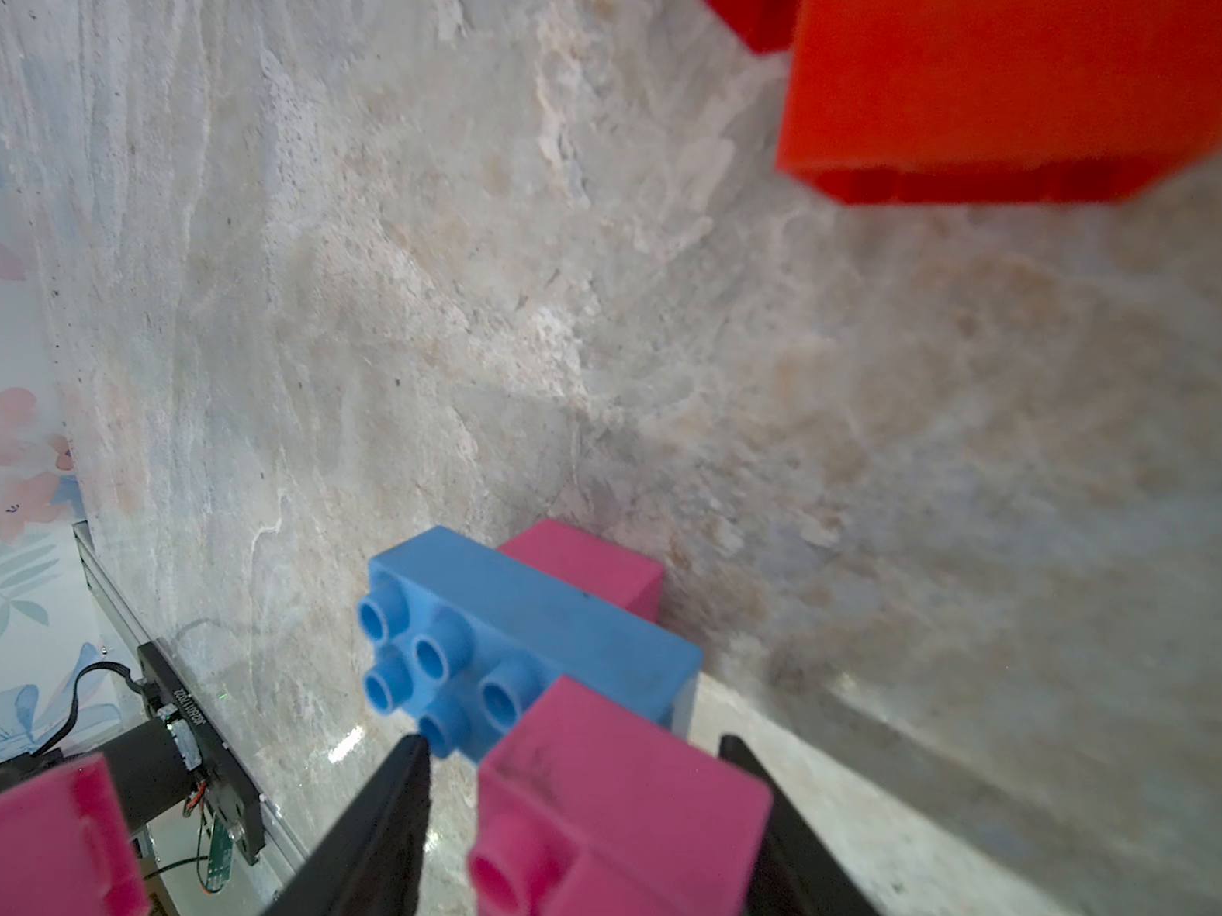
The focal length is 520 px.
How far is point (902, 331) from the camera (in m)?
0.076
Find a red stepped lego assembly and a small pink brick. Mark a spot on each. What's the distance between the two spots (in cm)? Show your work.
Red stepped lego assembly: pixel (951, 101), depth: about 4.4 cm
Small pink brick: pixel (621, 825), depth: about 6.0 cm
Gap in the image plane: about 7.2 cm
Depth gap = 6.0 - 4.4 = 1.6 cm
Straight-line distance = sqrt(gap in the image plane^2 + depth gap^2) = sqrt(7.2^2 + 1.6^2) = 7.4 cm
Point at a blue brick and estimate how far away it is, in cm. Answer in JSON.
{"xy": [475, 628], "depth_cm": 9.0}
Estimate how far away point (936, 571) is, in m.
0.080
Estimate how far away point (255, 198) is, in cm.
17.5
